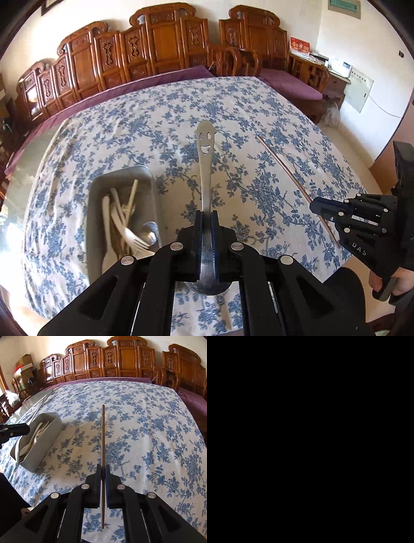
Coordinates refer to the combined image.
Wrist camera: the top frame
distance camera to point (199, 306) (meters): 0.168
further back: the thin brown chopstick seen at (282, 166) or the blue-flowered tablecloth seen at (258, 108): blue-flowered tablecloth
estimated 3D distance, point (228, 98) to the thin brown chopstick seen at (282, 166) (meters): 0.318
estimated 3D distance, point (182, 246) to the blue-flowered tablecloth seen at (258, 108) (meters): 0.491
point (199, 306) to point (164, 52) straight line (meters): 1.406
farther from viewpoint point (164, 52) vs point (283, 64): point (283, 64)
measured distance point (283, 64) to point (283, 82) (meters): 0.570
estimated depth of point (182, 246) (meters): 0.080
